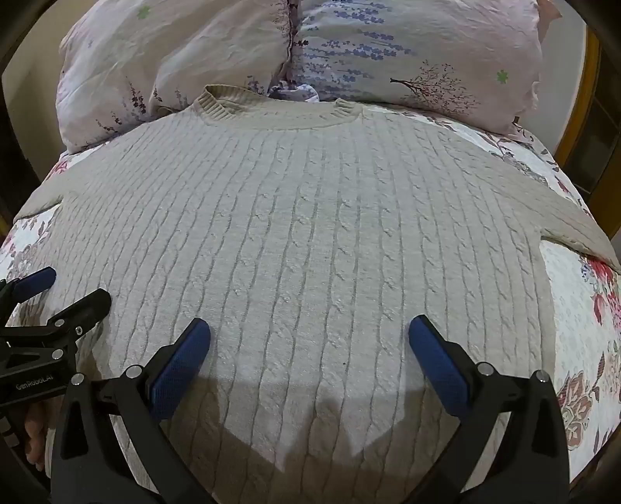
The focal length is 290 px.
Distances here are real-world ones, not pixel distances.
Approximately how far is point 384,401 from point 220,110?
318 mm

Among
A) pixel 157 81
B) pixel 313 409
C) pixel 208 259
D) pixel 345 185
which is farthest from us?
pixel 157 81

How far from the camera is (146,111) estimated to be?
0.828 ft

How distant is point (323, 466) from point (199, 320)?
71 mm

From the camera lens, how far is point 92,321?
86mm

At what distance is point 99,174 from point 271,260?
203 millimetres

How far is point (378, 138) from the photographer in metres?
0.22

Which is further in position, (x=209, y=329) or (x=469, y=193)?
(x=469, y=193)

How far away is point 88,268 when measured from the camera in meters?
0.11

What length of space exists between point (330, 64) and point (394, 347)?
337mm

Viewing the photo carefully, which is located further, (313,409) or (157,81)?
(157,81)

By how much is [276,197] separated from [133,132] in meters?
0.27

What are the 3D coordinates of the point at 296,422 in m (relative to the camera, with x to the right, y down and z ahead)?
(-0.005, 0.054, 0.079)

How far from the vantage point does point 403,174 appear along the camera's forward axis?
0.594ft

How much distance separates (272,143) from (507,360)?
228 millimetres

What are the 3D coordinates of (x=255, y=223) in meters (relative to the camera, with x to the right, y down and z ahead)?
(-0.030, -0.024, 0.141)

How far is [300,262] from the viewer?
0.12 meters

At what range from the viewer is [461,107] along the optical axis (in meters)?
0.28

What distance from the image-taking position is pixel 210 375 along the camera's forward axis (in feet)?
0.29

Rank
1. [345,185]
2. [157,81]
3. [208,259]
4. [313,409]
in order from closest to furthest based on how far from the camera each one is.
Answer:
[313,409]
[208,259]
[345,185]
[157,81]

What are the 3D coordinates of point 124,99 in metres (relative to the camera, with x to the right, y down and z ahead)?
(-0.253, -0.228, 0.226)

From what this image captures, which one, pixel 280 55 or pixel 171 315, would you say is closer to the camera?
pixel 171 315

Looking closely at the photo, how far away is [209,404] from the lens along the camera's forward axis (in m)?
0.08
